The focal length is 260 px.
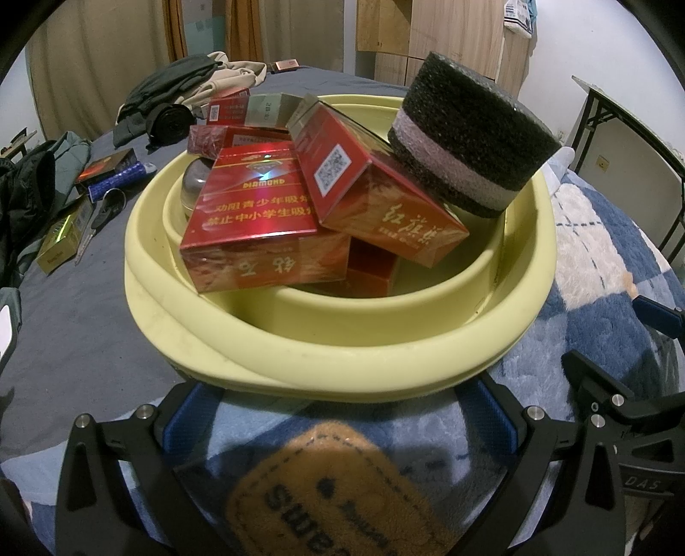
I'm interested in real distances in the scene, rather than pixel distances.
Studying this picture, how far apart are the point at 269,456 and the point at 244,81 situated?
50.9 cm

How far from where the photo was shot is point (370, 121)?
0.672 feet

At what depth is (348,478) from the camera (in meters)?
0.077

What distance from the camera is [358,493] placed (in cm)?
7.4

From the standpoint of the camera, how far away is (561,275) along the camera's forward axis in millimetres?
137

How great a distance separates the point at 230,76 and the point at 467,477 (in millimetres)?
550

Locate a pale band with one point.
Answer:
(451, 166)

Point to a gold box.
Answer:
(60,240)

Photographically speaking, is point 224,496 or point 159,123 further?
point 159,123

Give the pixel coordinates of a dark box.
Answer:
[107,165]

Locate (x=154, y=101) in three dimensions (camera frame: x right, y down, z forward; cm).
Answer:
(-29.5, -29.2, 26.9)

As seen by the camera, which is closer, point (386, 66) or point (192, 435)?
point (192, 435)

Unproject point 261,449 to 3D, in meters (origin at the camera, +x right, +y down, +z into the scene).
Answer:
(-0.029, 0.061, 0.082)

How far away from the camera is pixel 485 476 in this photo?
0.076 m

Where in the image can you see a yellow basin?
[343, 342]

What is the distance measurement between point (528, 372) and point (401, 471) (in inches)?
3.12

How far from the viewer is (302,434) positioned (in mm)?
83

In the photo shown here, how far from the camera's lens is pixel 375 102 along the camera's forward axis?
0.202m

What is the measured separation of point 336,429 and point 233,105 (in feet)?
0.580

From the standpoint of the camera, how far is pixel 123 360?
0.099 m
